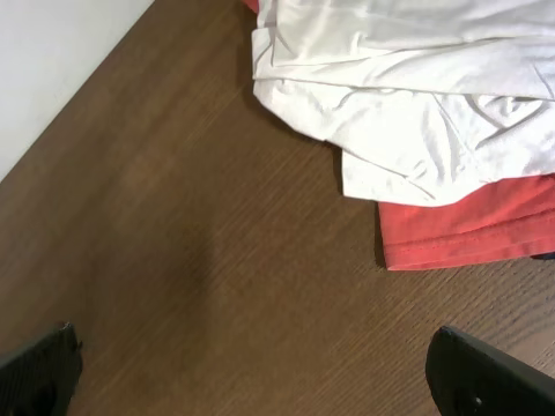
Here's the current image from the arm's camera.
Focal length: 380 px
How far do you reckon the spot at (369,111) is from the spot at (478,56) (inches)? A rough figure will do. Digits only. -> 3
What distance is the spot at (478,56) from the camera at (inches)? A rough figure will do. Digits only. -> 9
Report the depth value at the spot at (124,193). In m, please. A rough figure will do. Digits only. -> 0.33
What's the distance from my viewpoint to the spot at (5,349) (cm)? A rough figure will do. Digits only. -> 33
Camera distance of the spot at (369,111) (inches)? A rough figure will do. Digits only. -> 10
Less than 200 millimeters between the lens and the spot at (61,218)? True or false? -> False
